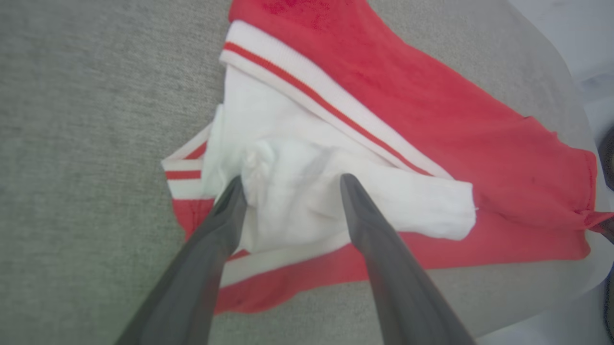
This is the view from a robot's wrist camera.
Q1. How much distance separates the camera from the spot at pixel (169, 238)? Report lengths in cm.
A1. 9.8 cm

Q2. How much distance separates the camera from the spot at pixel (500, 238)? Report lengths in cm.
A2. 19.7 cm

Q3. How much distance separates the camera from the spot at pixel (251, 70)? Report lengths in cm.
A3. 10.5 cm

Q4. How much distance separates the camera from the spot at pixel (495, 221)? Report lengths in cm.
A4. 19.6 cm

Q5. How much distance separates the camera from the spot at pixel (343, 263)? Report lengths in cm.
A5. 13.0 cm

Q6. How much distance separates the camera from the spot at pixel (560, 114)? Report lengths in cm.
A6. 31.2 cm

